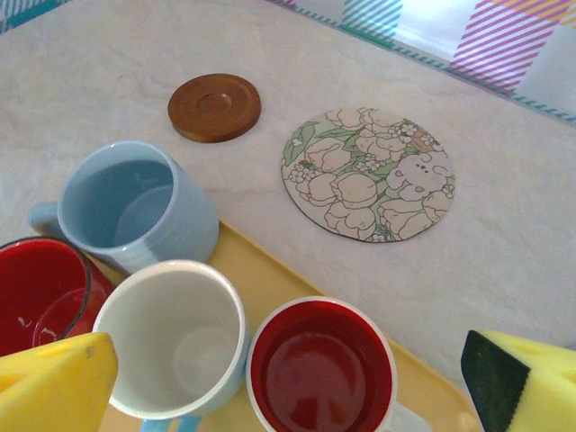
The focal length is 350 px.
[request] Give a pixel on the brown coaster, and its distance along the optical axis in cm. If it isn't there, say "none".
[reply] column 214, row 107, 42.0 centimetres
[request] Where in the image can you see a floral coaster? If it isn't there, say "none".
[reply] column 369, row 172
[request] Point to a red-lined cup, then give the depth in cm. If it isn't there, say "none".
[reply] column 319, row 365, 26.6 centimetres
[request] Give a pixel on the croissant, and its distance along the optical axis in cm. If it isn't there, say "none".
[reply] none
